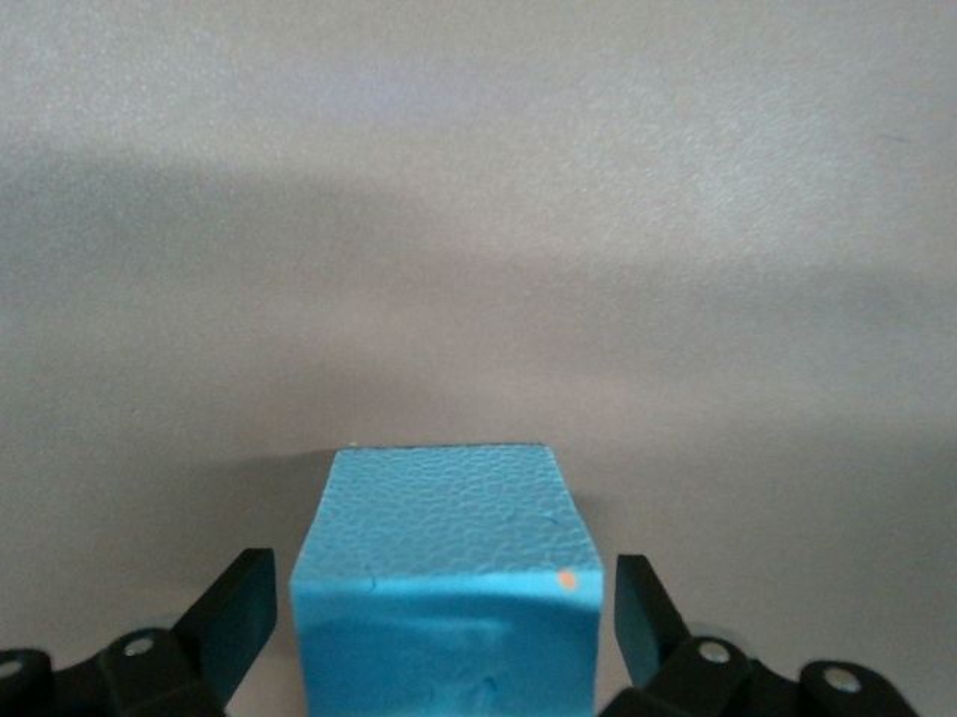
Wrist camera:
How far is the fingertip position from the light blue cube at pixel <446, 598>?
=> 63 millimeters.
